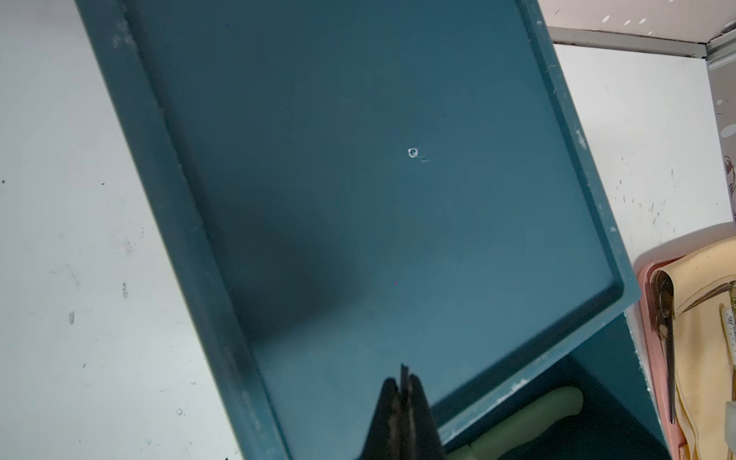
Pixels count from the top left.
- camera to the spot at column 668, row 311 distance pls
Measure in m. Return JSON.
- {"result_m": 0.431}
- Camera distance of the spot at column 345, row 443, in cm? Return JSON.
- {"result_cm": 12.0}
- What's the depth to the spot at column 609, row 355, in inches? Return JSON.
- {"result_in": 7.2}
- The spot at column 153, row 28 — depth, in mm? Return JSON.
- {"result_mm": 111}
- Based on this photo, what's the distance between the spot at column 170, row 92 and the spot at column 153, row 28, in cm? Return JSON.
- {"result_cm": 2.1}
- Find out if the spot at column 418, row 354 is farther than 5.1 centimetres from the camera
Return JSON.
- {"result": true}
